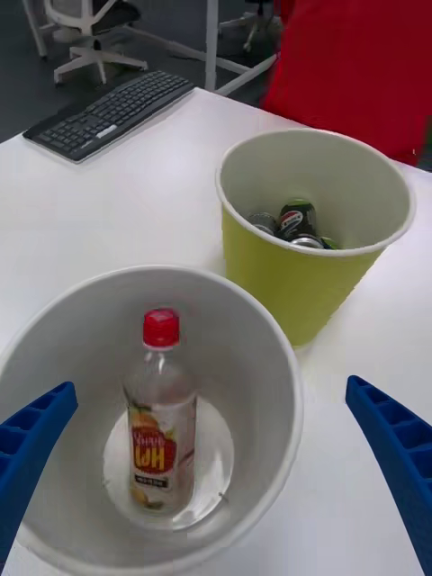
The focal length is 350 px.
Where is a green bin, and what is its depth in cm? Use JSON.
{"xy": [297, 280], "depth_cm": 35.2}
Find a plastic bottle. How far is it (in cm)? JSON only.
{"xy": [160, 422], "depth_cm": 28.7}
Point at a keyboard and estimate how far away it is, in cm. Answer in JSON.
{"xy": [108, 112], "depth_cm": 80.3}
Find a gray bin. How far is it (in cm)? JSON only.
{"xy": [269, 359], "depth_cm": 29.1}
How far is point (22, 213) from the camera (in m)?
0.64
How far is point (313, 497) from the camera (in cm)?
39.5
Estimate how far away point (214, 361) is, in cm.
37.5
